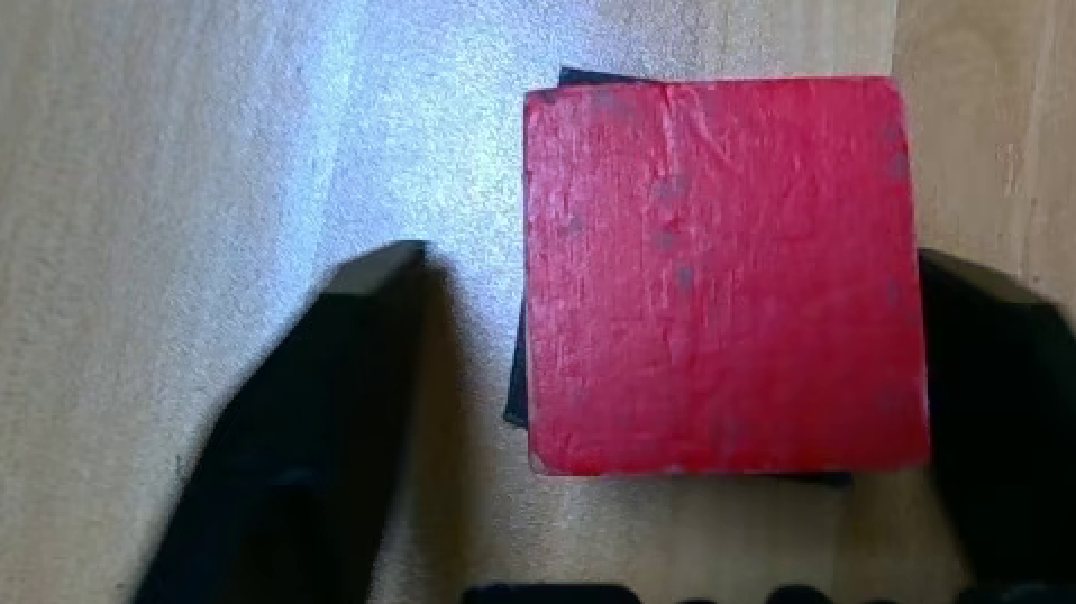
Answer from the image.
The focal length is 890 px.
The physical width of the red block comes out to 4 centimeters.
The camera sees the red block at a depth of 8 centimeters.
